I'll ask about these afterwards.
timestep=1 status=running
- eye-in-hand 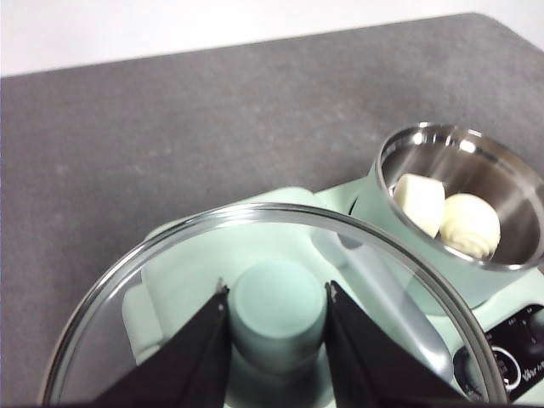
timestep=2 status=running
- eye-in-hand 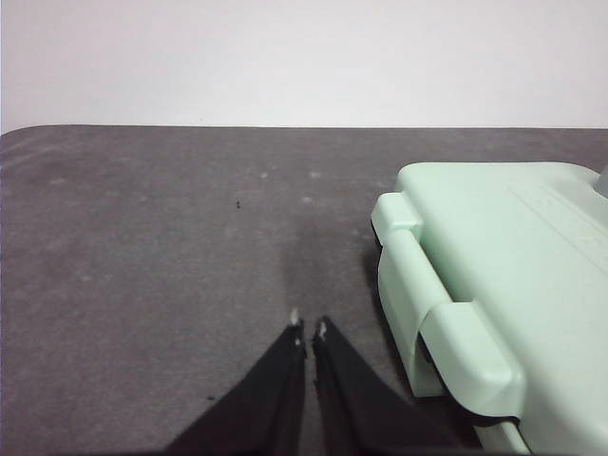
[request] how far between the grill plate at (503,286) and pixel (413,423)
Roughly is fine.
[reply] 16 centimetres
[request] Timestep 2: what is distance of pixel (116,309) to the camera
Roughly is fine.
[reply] 31 centimetres
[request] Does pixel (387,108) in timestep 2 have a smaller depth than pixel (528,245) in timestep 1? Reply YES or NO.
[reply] NO
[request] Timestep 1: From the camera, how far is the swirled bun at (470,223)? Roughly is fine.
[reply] 32 centimetres
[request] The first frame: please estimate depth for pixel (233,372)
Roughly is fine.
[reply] 11 centimetres
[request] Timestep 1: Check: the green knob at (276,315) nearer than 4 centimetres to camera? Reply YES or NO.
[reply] NO
